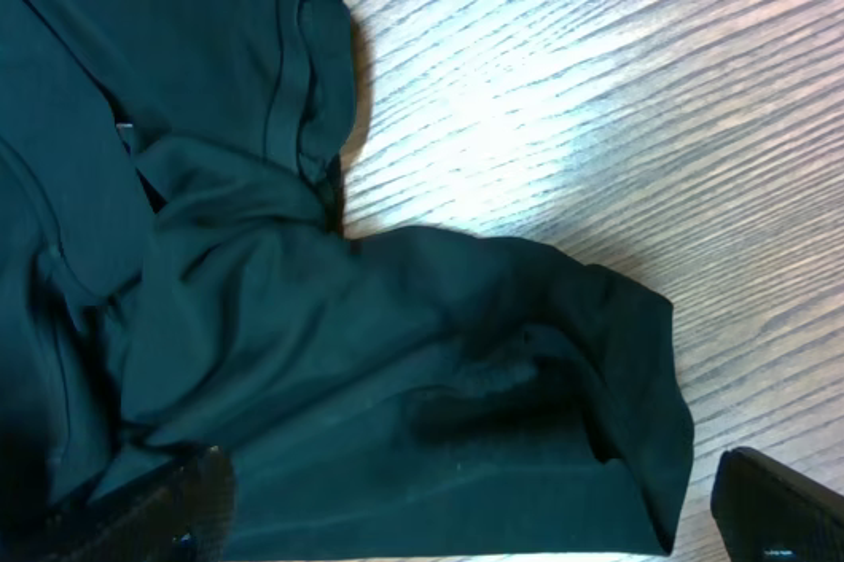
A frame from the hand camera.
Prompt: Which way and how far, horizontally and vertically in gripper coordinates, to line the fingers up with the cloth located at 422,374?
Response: Left 26 mm and down 76 mm

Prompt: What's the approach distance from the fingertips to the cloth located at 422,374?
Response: 143 mm

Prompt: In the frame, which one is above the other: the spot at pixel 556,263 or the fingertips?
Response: The spot at pixel 556,263

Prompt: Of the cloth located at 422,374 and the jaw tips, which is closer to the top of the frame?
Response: The cloth located at 422,374

